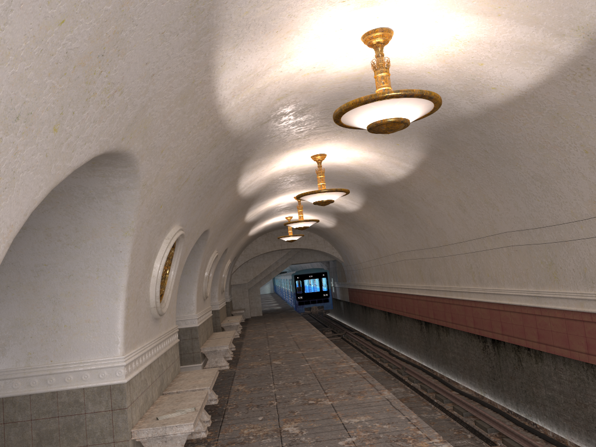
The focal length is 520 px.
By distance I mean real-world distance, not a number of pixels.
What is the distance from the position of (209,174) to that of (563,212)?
460cm

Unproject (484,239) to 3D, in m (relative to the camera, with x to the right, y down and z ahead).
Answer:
(3.31, 0.28, 9.16)

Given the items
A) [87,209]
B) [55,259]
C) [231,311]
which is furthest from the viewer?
[231,311]

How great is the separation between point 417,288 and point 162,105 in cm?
1113

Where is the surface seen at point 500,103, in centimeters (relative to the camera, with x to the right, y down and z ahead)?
(233, -138, 594)

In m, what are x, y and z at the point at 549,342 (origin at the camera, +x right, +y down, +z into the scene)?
(3.75, 1.77, 7.68)

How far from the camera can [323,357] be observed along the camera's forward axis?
37.0 ft

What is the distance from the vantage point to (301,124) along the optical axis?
7359 millimetres

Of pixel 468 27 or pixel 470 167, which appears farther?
pixel 470 167

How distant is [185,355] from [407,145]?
6314mm

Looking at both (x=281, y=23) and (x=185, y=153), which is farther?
(x=185, y=153)

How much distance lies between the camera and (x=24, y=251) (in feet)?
15.7

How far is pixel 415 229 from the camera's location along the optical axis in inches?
485

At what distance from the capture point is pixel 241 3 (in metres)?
3.43

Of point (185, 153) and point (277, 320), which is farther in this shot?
point (277, 320)

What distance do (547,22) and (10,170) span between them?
423 centimetres

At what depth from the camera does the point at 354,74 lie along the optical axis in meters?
5.82

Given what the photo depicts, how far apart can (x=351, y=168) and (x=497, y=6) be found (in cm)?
646

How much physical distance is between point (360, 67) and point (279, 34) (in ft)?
5.42

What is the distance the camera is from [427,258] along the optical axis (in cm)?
1251

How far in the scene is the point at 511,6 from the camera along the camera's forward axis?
4.30m

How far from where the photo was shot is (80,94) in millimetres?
2689

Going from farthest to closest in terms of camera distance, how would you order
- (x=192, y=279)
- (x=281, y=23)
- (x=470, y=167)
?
1. (x=192, y=279)
2. (x=470, y=167)
3. (x=281, y=23)
